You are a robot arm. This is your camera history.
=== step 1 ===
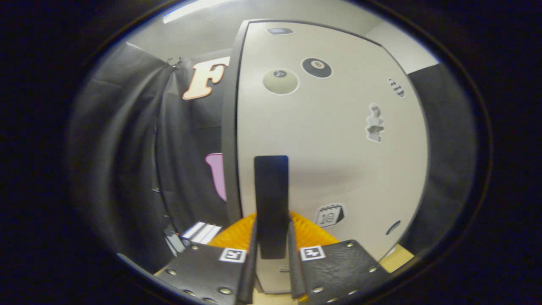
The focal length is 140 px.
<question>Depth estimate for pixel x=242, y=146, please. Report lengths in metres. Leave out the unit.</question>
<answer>0.145</answer>
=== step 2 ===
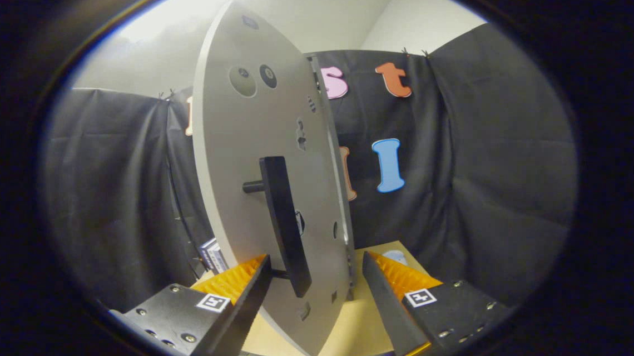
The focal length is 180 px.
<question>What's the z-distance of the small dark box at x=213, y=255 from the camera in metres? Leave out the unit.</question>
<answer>0.618</answer>
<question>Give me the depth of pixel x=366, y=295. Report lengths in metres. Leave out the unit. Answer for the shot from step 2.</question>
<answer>0.520</answer>
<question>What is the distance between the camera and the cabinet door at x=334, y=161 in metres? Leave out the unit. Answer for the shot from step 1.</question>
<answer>0.148</answer>
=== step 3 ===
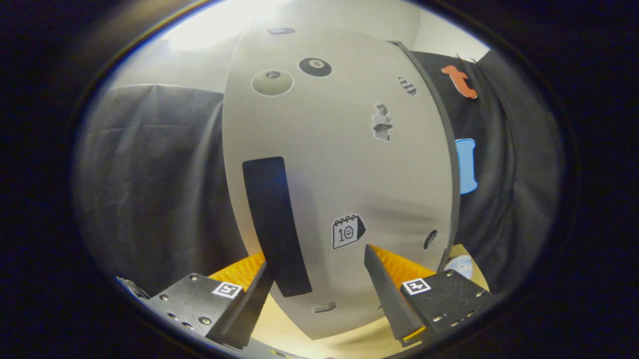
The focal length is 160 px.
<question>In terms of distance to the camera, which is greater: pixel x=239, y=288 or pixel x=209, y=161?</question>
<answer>pixel x=209, y=161</answer>
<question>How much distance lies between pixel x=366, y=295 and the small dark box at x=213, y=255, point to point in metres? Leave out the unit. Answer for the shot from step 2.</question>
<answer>0.644</answer>
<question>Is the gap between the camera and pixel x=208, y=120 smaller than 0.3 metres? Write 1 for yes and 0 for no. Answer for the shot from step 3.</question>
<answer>0</answer>
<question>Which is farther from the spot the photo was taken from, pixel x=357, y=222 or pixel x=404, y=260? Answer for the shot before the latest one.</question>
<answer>pixel x=357, y=222</answer>
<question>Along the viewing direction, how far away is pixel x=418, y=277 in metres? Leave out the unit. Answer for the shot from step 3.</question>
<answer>0.082</answer>
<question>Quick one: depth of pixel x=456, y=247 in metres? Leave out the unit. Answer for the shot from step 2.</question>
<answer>0.778</answer>
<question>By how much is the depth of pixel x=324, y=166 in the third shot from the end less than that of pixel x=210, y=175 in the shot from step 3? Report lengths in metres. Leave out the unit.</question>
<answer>0.342</answer>
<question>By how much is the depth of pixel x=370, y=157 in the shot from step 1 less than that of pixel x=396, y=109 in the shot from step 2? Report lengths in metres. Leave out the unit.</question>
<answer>0.648</answer>
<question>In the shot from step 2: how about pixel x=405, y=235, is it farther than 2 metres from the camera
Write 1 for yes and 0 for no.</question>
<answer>0</answer>
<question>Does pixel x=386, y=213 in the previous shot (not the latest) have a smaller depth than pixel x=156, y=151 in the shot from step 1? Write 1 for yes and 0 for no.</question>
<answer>0</answer>
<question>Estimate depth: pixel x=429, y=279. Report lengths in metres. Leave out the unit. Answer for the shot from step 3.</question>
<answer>0.070</answer>
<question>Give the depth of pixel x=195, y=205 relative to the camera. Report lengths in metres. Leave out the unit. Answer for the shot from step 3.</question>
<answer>0.395</answer>
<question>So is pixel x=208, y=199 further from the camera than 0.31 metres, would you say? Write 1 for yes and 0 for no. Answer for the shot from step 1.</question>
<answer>1</answer>
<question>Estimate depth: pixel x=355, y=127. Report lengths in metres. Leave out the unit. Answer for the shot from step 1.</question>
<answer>0.145</answer>
